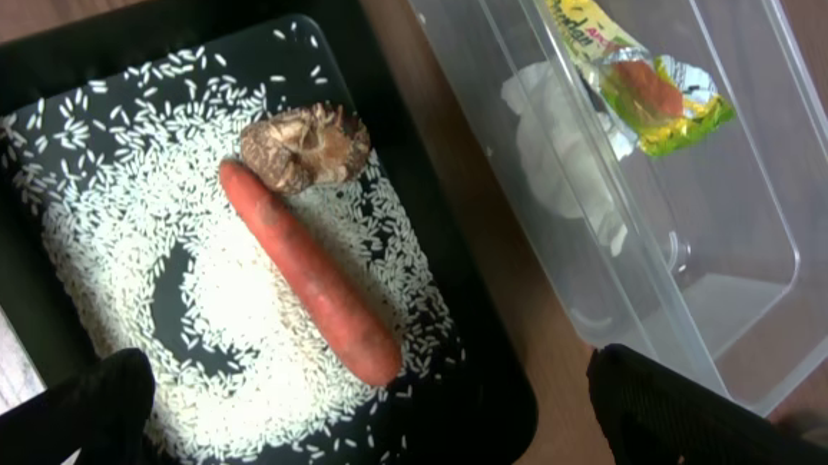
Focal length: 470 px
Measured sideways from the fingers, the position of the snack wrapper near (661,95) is 144mm to the right.
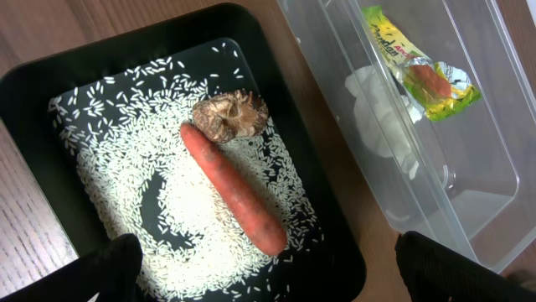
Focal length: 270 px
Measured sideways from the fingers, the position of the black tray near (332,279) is 61mm to the right.
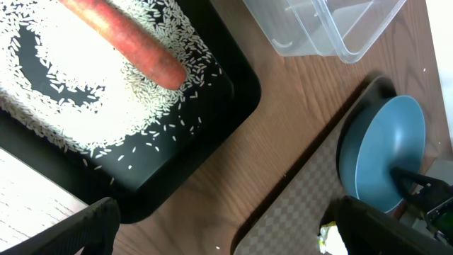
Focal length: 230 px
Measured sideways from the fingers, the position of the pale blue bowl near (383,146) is 289mm to the right.
